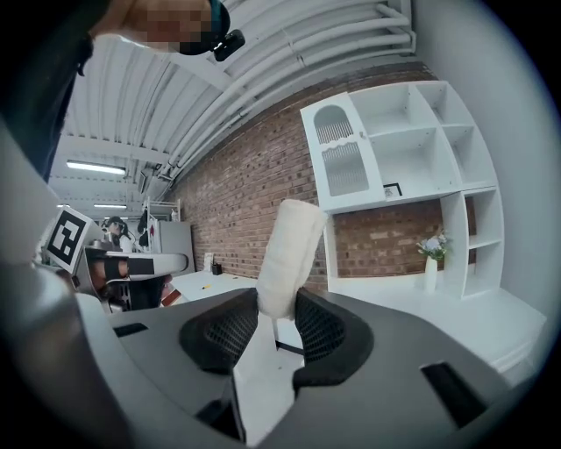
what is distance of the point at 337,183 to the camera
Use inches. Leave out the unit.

22.8

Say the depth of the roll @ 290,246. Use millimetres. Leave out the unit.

97

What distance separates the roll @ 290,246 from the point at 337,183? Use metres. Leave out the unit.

0.586

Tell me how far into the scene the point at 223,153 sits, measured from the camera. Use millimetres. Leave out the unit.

1577

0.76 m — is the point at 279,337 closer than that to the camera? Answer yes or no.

no

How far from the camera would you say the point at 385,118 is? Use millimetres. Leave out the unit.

597

